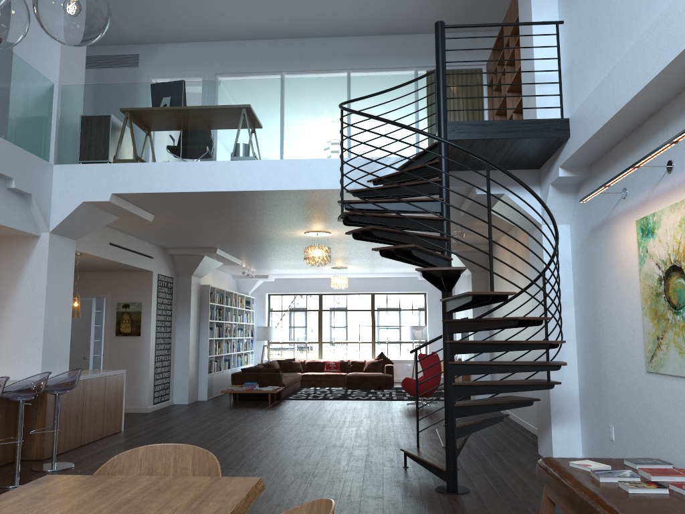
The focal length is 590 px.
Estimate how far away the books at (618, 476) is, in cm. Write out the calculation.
Endpoints: (591, 476), (639, 475)
Actual span ≈ 30.0 cm
Span in pixels = √((639 − 591)² + (476 − 475)²) = 48 px
Depth = focal length × actual span ÷ span in pixels = 590 × 30.0 ÷ 48 = 368.8 cm
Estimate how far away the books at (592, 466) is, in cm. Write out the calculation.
Endpoints: (569, 461), (610, 469)
Actual span ≈ 28.4 cm
Span in pixels = √((610 − 569)² + (469 − 461)²) = 42 px
Depth = focal length × actual span ÷ span in pixels = 590 × 28.4 ÷ 42 = 399.0 cm
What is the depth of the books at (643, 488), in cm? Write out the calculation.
Endpoints: (619, 487), (667, 487)
Actual span ≈ 28.4 cm
Span in pixels = 667 − 619 = 48 px
Depth = focal length × actual span ÷ span in pixels = 590 × 28.4 ÷ 48 = 349.1 cm
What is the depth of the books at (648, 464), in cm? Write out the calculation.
Endpoints: (624, 464), (670, 462)
Actual span ≈ 31.2 cm
Span in pixels = √((670 − 624)² + (464 − 462)²) = 46 px
Depth = focal length × actual span ÷ span in pixels = 590 × 31.2 ÷ 46 = 400.2 cm
